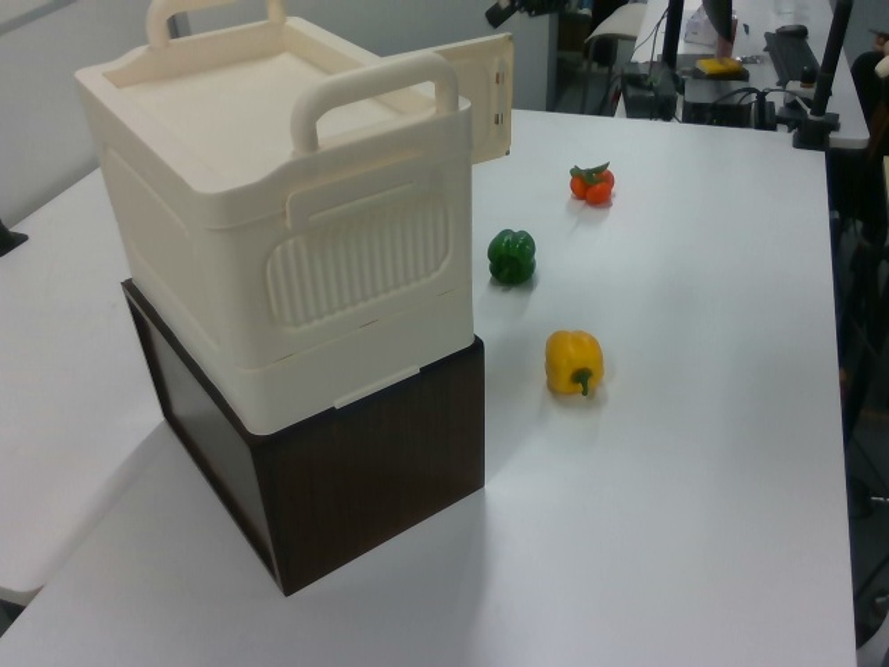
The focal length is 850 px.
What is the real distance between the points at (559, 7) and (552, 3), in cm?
1.2
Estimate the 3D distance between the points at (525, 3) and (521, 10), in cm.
1.1
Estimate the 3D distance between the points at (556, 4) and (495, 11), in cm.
8.4
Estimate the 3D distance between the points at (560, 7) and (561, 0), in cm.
0.9
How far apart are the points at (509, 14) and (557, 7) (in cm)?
6.8
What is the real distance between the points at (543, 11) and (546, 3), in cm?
1.1
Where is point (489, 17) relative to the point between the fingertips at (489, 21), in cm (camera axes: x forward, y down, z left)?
-0.7, -0.3, 0.0
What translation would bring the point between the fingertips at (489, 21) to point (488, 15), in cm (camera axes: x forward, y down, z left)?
-0.5, -0.6, 0.2
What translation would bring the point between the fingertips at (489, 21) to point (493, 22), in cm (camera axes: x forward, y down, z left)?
-1.0, 0.6, -0.5
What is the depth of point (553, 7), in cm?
112.2
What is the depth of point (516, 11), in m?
1.110
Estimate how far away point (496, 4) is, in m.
1.107
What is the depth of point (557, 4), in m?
1.120
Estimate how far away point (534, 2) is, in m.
1.101
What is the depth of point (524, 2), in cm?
110.1
